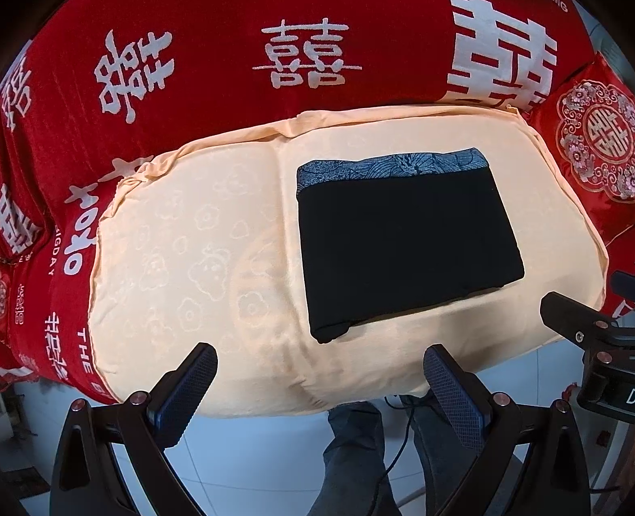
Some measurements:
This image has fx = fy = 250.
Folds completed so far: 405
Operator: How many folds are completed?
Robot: 405 folds have been completed so far.
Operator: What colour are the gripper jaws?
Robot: Black
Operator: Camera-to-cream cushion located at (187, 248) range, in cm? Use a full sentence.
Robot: Looking through the camera, the cream cushion located at (187, 248) is about 37.1 centimetres away.
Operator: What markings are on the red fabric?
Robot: It has large white Chinese characters and some lettering on it.
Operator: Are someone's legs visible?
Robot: Yes, at the bottom
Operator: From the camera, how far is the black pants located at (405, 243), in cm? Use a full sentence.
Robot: The estimated depth of the black pants located at (405, 243) from the camera is 26.2 centimetres.
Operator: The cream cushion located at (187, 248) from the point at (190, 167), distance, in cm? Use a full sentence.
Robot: The distance separating the cream cushion located at (187, 248) and the point at (190, 167) is roughly 18.2 centimetres.
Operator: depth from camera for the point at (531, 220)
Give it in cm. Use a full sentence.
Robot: From the lens, the point at (531, 220) is about 31.9 centimetres away.
